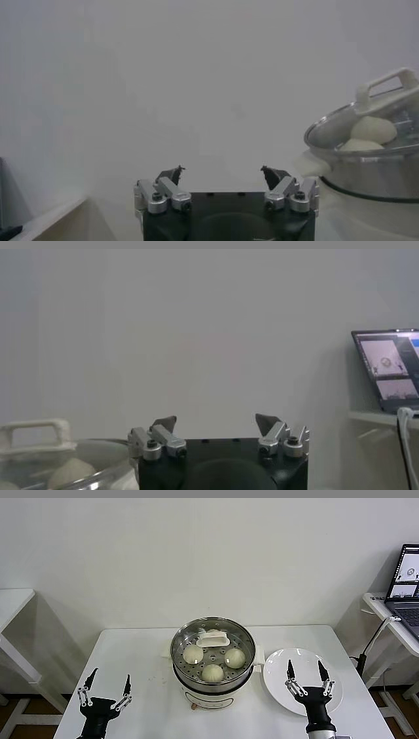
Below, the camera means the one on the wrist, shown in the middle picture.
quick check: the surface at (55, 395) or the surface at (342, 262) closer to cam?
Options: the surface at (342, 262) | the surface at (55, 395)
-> the surface at (55, 395)
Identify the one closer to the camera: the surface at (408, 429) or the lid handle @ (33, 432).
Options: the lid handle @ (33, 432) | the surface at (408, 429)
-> the surface at (408, 429)
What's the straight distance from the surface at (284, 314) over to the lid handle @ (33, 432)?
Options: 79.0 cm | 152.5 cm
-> 79.0 cm
